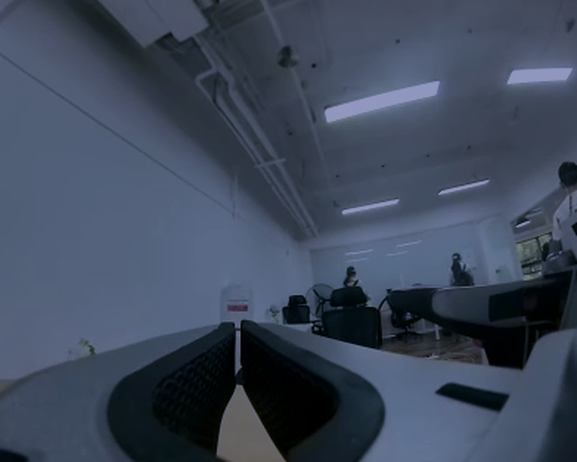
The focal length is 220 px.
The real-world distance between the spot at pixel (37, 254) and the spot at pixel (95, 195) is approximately 1.5 feet.
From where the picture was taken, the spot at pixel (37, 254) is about 1.9 feet away.
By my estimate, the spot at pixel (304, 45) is 6.8 feet from the camera.
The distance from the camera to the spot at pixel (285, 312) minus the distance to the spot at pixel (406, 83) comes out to 3.7 feet.
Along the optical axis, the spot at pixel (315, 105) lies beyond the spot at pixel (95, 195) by 7.0 feet.
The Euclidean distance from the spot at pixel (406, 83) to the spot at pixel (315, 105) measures 4.5 feet.
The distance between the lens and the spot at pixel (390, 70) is 8.3 feet.
